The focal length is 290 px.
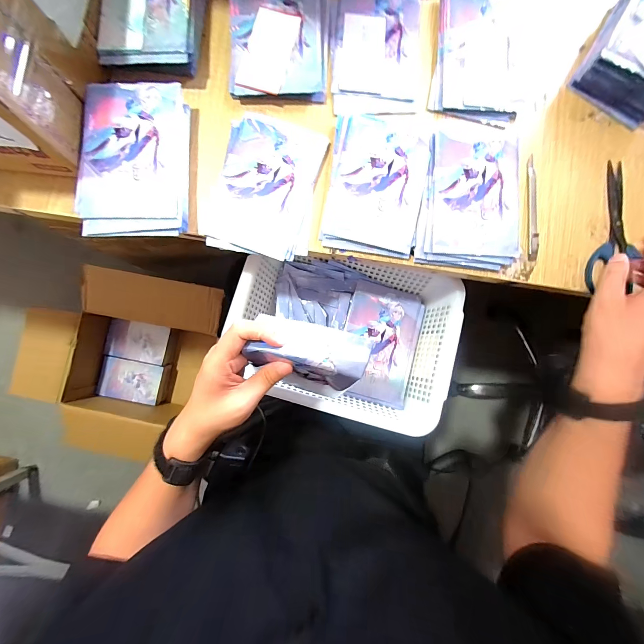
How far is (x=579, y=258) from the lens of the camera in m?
0.409

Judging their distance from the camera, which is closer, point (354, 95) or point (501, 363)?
point (354, 95)

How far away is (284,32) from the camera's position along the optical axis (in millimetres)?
402

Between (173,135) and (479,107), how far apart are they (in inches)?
16.92

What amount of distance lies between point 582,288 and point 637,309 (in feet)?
0.384

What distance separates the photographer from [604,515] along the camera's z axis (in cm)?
33.1

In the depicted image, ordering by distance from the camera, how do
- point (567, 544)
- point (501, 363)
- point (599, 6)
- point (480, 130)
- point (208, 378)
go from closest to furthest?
point (208, 378) < point (567, 544) < point (480, 130) < point (599, 6) < point (501, 363)

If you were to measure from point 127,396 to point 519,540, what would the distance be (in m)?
1.151

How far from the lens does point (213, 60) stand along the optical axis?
1.375 feet

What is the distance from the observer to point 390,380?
0.501 metres

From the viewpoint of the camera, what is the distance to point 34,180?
39.5cm

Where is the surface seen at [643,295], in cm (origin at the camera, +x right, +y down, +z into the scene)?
(33.1, -2.7, 29.7)

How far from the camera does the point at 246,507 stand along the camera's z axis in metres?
0.356

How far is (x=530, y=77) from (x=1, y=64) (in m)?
0.643

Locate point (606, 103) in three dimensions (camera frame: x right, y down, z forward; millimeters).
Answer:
(419, -321, 425)

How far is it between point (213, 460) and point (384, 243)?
1.139ft

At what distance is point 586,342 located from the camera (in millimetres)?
330

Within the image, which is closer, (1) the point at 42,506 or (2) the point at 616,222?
(2) the point at 616,222

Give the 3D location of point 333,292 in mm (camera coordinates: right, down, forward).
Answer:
(21, -56, 538)

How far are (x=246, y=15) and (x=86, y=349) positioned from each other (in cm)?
100.0

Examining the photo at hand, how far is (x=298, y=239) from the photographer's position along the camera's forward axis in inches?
15.42

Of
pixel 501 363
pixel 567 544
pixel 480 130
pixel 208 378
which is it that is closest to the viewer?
pixel 208 378

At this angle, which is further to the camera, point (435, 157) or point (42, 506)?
point (42, 506)
